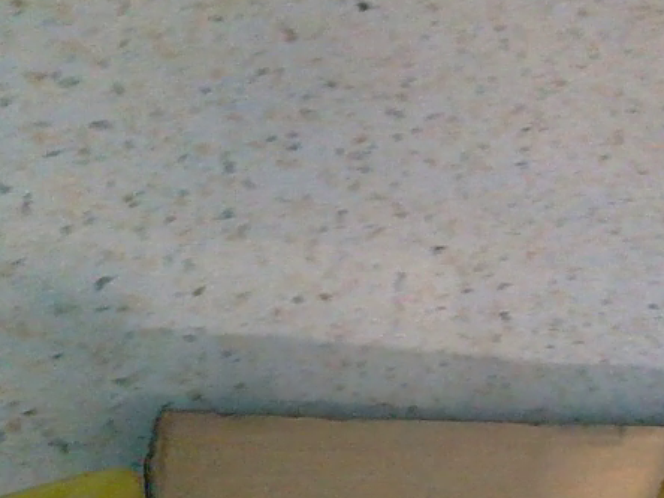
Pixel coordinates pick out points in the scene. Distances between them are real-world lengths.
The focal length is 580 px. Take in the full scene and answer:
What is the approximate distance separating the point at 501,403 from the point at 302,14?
0.143 m

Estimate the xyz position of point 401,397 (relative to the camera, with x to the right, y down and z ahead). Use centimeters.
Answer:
(2.2, 4.7, 18.1)

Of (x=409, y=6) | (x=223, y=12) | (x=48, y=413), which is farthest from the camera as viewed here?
(x=409, y=6)

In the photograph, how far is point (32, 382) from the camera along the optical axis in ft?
0.470

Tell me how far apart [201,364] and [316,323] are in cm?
3.5

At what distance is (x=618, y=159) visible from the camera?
9.23 inches

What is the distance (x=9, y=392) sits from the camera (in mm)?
141

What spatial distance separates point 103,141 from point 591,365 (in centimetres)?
18.3

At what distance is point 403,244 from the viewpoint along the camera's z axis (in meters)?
0.188

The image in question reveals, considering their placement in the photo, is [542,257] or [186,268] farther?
[542,257]

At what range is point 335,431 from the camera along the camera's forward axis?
15.8cm

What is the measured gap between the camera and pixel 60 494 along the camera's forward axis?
8.3 centimetres

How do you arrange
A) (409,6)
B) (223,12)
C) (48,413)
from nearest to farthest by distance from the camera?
1. (48,413)
2. (223,12)
3. (409,6)

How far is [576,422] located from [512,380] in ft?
0.118

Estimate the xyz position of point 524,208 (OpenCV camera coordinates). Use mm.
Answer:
(71, -15, 211)

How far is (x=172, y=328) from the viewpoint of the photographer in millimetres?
157

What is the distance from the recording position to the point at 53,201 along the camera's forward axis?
15.1 cm

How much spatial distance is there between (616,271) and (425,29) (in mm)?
121

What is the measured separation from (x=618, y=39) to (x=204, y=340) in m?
0.211

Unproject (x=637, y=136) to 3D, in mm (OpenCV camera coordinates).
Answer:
(131, -48, 241)

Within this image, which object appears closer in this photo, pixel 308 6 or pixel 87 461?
pixel 87 461

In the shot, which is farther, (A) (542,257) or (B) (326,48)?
(A) (542,257)

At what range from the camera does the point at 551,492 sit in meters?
0.190
